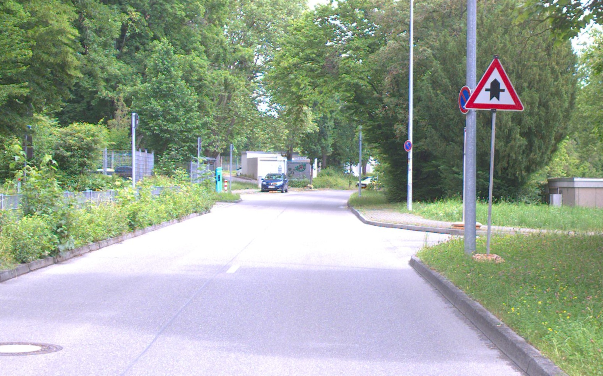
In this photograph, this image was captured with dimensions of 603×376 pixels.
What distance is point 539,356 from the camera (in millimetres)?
10092

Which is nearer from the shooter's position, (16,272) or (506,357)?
(506,357)

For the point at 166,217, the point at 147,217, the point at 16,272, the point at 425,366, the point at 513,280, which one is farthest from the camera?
the point at 166,217

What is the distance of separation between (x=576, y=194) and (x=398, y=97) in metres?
12.2

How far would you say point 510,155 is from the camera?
52.3 metres

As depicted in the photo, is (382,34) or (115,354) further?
(382,34)

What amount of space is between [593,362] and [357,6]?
52.5m

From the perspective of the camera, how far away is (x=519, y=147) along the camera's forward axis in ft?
168

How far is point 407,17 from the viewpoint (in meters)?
57.9

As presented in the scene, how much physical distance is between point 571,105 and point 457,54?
5.47 metres

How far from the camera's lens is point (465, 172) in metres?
53.8

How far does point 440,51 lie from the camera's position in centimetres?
5622

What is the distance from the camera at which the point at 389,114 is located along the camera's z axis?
64351 mm

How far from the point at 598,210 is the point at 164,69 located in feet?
121

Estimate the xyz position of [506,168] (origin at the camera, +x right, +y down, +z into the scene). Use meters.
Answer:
(8.14, -0.76, 52.51)

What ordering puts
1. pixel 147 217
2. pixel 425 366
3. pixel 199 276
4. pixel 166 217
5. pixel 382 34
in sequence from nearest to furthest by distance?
1. pixel 425 366
2. pixel 199 276
3. pixel 147 217
4. pixel 166 217
5. pixel 382 34

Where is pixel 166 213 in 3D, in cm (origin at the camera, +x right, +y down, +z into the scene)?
(-336, 64, 3294)

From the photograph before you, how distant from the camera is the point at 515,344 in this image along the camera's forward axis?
36.1 feet

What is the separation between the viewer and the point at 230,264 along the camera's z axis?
20749 mm

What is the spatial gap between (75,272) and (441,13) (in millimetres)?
41773

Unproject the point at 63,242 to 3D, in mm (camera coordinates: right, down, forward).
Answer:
(-3650, 822, 20358)

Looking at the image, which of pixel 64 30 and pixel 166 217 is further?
pixel 64 30

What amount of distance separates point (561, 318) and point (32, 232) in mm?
9881
